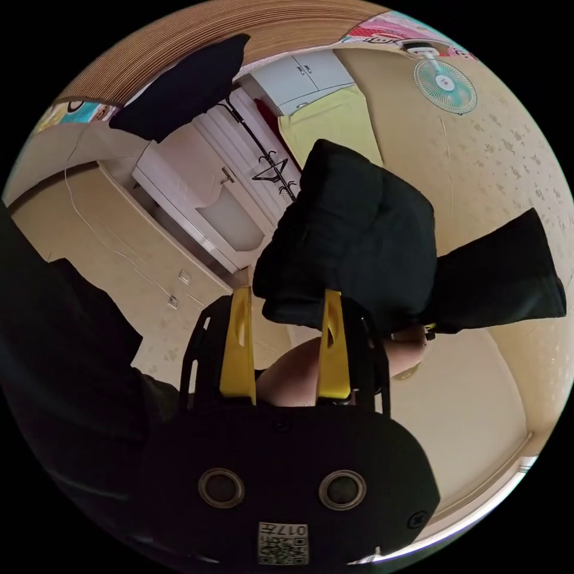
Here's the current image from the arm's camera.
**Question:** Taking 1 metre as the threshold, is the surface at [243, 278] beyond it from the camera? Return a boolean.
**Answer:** True

